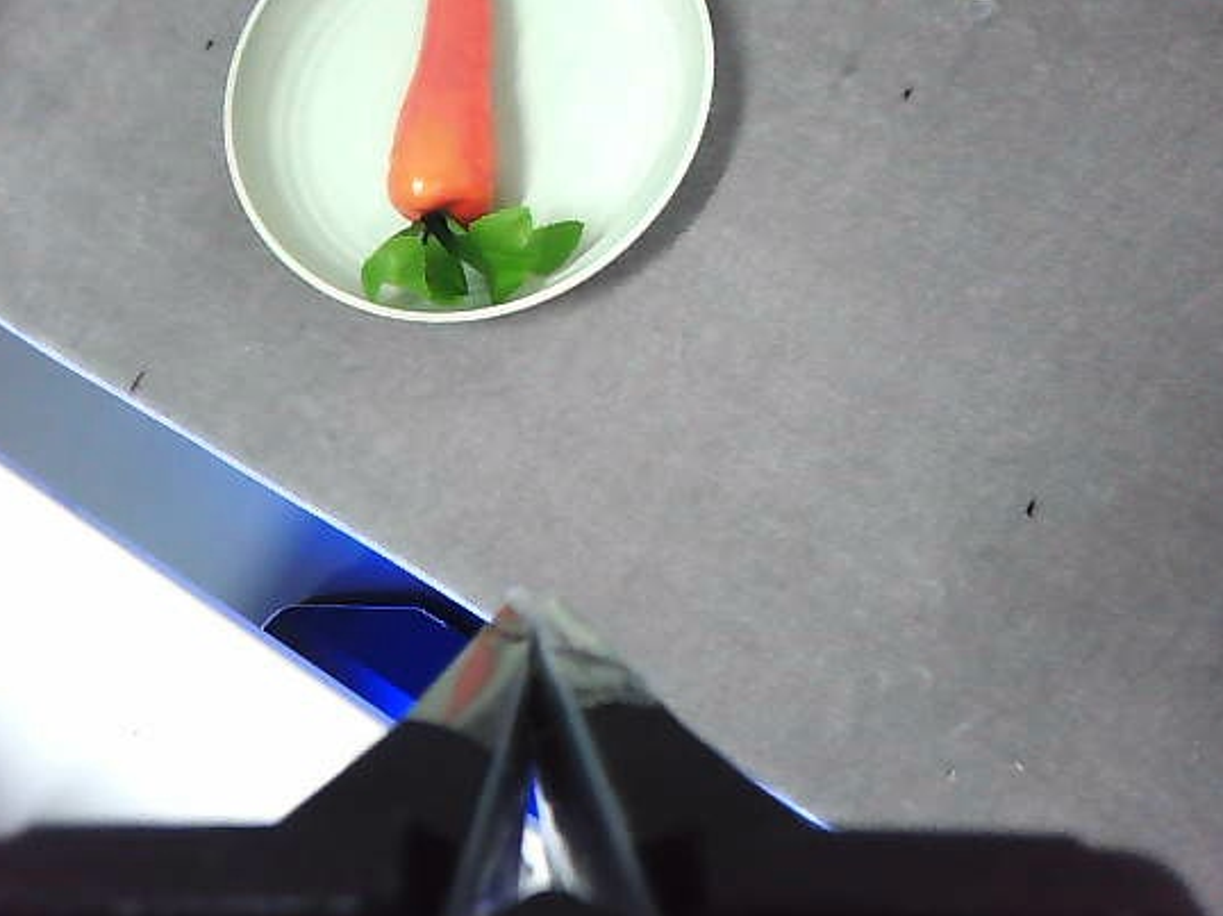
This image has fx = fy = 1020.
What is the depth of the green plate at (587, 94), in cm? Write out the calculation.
True span ≈ 19.9 cm
Edges: (226, 104), (710, 104)
Apparent span = 710 - 226 = 484 px
Depth = focal length * true span / apparent span = 1020 * 19.9 / 484 = 41.9 cm
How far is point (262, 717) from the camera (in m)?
0.379
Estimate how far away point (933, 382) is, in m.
0.366
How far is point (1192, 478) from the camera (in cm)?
34.4
